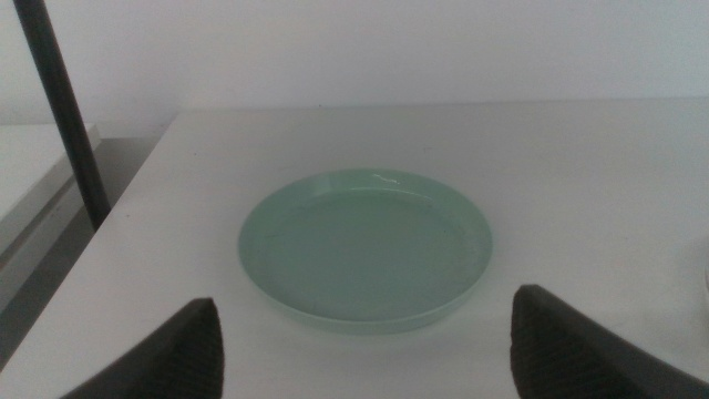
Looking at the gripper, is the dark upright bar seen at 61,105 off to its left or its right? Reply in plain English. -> For the dark upright bar seen at 61,105, it's left.
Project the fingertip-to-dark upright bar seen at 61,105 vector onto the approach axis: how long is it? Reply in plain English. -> I'd say 28.8 cm.
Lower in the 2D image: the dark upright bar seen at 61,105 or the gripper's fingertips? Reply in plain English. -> In the 2D image, the gripper's fingertips appear lower than the dark upright bar seen at 61,105.
